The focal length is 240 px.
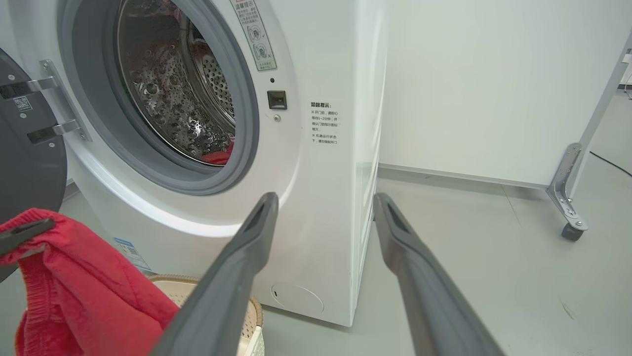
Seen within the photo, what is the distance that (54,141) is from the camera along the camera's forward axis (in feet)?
1.228

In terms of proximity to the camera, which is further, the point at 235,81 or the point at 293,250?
the point at 293,250

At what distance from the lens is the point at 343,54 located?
21.8 centimetres

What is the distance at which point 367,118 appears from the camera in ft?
1.059

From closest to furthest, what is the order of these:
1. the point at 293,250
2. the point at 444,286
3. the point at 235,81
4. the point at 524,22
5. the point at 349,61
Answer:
the point at 444,286 < the point at 349,61 < the point at 235,81 < the point at 293,250 < the point at 524,22

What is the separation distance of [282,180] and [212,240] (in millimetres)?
197

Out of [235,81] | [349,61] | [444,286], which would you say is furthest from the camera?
[235,81]

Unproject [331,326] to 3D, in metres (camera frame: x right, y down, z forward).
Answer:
(0.030, 0.280, 0.507)

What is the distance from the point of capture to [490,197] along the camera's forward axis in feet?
2.760

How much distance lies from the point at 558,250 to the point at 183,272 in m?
0.964

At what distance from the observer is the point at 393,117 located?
2.567 ft

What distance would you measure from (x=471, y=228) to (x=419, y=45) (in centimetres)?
54.6

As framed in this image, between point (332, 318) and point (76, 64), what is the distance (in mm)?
600

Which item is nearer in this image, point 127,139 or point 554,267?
point 127,139

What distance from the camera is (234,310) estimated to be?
6.4cm

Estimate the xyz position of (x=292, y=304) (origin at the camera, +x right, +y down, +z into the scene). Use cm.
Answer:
(-4.9, 22.4, 48.9)

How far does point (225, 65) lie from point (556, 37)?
764 millimetres

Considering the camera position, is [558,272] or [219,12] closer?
[219,12]

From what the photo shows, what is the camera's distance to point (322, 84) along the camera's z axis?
9.32 inches

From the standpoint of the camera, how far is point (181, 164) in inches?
18.29

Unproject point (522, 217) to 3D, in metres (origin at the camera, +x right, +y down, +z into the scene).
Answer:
(0.651, 0.075, 0.750)

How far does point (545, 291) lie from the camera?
0.541 meters

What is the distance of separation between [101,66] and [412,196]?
0.869 m
